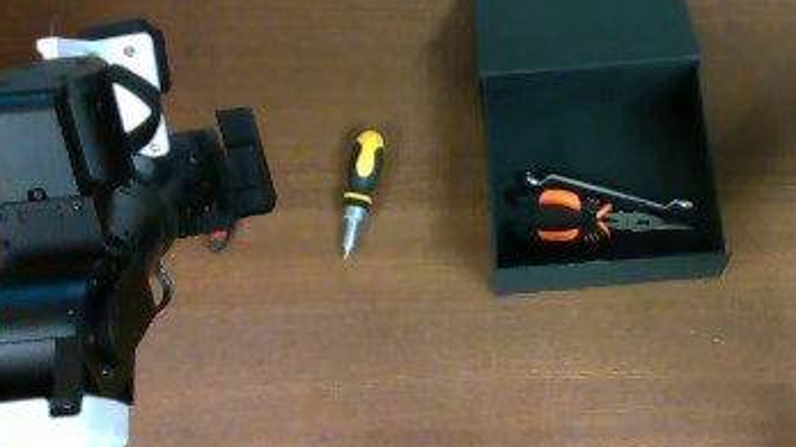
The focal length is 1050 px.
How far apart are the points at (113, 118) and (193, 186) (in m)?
0.11
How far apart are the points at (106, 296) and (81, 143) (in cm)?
8.4
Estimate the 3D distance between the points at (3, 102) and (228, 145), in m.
0.18
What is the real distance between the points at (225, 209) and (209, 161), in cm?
3.2
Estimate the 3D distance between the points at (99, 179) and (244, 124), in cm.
13.7
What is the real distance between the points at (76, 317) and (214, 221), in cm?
18.5
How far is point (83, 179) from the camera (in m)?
0.50
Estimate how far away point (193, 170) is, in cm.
61.7
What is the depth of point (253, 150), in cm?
63.8
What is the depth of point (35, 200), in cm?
48.7
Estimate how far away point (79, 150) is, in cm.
49.7
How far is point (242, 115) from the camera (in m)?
0.64
